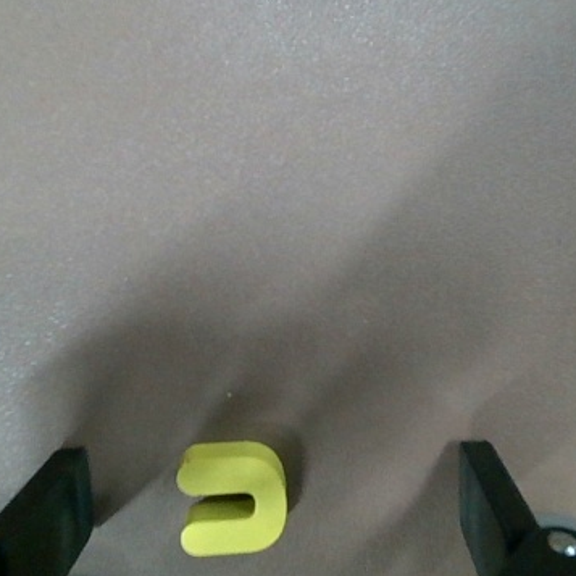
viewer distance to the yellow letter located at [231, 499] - 0.146 meters
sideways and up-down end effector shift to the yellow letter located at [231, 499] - left 0.010 meters; down 0.003 meters
